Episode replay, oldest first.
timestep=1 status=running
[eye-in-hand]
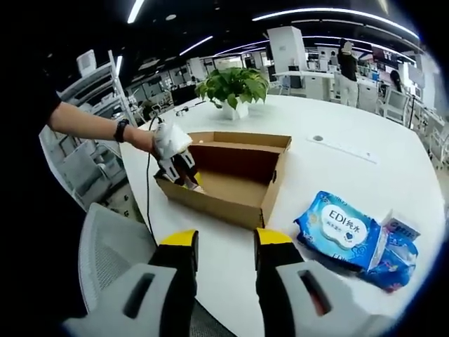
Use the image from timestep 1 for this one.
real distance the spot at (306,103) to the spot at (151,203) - 982 millimeters.
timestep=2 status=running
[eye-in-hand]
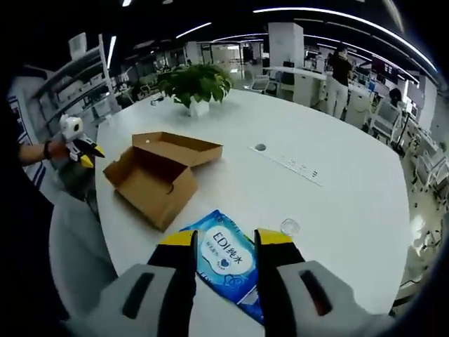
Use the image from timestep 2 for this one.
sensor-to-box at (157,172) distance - 462 millimeters.
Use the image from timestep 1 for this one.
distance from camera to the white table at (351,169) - 311 millimeters.
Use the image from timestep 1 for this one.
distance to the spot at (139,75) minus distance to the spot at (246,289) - 4069 millimeters.
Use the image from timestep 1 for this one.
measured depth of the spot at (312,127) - 532 millimeters.
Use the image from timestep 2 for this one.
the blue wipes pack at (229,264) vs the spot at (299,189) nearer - The blue wipes pack at (229,264).
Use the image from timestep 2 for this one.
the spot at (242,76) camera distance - 4704 millimeters.
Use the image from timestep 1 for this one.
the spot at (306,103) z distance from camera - 778 millimeters.
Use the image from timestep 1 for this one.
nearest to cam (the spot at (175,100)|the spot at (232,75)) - The spot at (232,75).
